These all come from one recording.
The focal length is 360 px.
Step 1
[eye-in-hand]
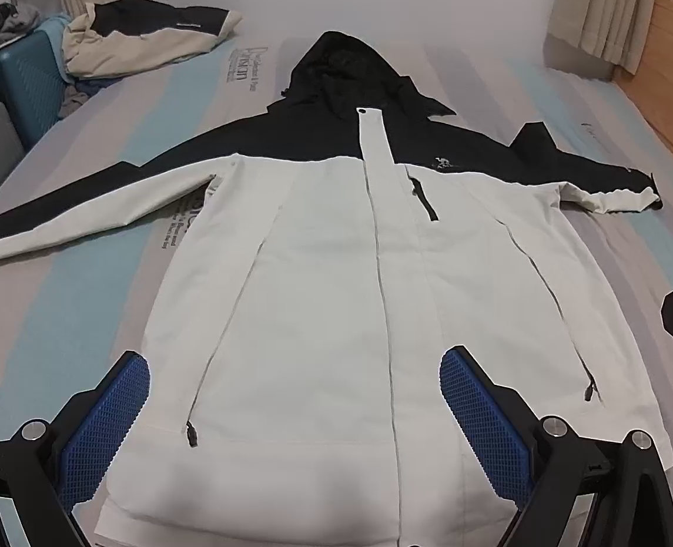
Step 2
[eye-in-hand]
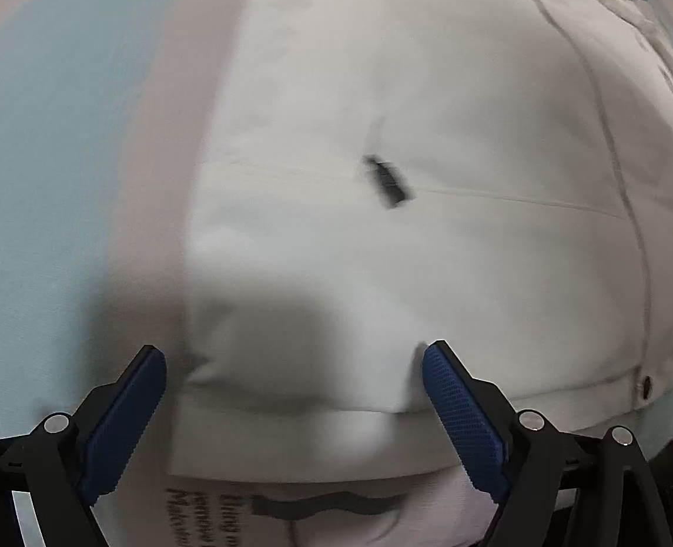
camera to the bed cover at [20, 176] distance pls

0.131 m.

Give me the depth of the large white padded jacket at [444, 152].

0.152 m.

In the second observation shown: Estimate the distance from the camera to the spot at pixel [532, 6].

0.203 m.

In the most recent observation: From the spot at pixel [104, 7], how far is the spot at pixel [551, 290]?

0.316 m.

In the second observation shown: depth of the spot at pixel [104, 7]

0.154 m.

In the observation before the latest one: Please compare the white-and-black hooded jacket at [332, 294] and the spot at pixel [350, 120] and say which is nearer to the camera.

The white-and-black hooded jacket at [332, 294].

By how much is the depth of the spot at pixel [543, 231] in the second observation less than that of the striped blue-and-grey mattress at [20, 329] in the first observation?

0.141 m.

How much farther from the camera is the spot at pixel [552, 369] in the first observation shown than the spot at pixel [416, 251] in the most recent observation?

0.173 m.

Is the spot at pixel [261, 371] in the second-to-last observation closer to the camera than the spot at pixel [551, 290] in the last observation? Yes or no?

No.

